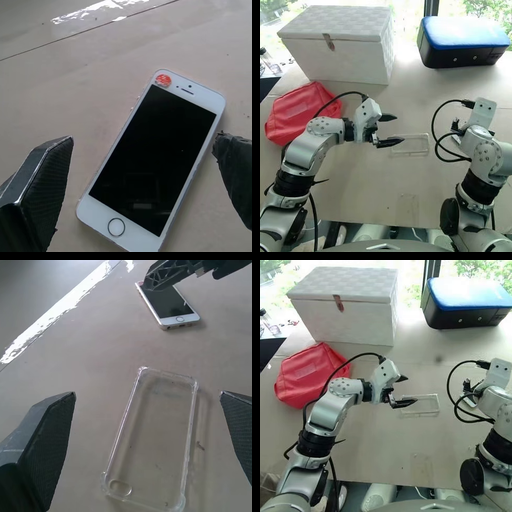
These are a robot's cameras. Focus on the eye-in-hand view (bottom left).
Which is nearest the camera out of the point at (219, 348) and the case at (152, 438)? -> case at (152, 438)
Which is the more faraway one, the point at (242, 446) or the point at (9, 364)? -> point at (9, 364)
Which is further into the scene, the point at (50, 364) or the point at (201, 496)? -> point at (50, 364)
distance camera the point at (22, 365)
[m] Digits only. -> 0.204
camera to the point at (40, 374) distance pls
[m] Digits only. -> 0.197
